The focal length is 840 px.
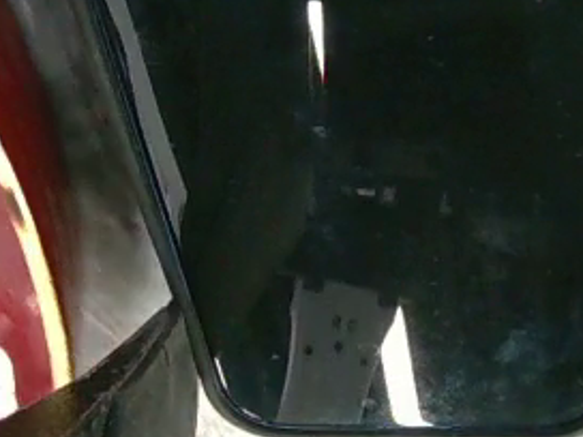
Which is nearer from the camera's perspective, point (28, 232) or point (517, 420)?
point (28, 232)

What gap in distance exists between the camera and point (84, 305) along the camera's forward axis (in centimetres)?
16.8

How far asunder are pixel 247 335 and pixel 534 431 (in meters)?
0.054

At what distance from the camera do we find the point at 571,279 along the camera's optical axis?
126mm

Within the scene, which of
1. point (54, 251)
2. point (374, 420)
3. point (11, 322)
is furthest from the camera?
point (11, 322)

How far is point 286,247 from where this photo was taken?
132 mm

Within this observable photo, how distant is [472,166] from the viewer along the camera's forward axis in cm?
11.8

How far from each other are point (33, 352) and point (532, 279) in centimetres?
10.0

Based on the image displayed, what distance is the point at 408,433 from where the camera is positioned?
151mm

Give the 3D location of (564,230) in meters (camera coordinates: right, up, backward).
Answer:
(0.041, -0.002, -0.122)

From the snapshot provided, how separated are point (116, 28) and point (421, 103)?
0.139 ft

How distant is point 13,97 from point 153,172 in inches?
0.85

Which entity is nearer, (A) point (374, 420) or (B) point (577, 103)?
(B) point (577, 103)

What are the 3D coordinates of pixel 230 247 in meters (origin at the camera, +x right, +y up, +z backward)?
(-0.009, -0.004, -0.134)

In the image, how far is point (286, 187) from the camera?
125 millimetres

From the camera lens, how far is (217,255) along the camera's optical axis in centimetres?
13.6

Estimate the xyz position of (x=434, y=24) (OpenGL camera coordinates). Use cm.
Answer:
(1.8, 2.5, -10.8)

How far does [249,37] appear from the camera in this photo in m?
0.113

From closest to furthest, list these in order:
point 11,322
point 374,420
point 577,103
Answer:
point 577,103
point 374,420
point 11,322

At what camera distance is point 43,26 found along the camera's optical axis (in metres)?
0.132

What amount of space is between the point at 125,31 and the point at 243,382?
64 mm

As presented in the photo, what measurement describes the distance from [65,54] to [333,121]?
4.4 centimetres

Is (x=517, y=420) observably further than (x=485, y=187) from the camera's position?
Yes
